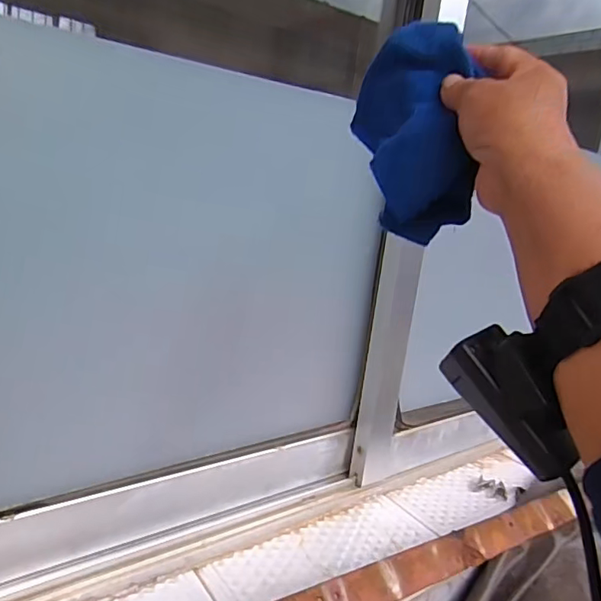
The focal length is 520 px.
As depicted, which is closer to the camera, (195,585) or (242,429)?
(195,585)

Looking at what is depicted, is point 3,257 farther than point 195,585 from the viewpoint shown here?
No

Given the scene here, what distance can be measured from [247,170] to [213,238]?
0.08 m

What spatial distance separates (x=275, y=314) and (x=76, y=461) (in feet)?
0.82

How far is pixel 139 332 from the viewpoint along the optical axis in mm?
543

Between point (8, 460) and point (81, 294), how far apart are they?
0.537 feet

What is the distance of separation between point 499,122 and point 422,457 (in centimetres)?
58.3

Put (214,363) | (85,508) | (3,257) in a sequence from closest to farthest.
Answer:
1. (3,257)
2. (85,508)
3. (214,363)

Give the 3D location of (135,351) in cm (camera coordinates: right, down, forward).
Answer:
(-17.4, 5.4, 54.2)

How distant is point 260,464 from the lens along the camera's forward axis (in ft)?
1.99

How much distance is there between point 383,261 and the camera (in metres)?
0.63

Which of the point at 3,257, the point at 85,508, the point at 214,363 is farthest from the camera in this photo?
the point at 214,363

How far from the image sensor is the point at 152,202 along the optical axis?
518mm

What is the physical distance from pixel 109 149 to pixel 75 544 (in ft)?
1.25

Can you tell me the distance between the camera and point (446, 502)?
0.70 metres

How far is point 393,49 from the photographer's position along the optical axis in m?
0.33

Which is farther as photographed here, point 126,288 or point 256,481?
point 256,481

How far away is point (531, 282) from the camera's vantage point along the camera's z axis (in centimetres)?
23.2

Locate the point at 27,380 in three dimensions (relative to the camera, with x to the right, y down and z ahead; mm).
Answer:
(-256, 75, 482)

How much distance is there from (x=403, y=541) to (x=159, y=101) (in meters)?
0.55

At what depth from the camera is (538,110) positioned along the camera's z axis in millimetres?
246

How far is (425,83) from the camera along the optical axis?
1.049 ft

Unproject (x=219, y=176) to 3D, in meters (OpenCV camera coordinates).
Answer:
(-0.084, -0.128, 0.533)
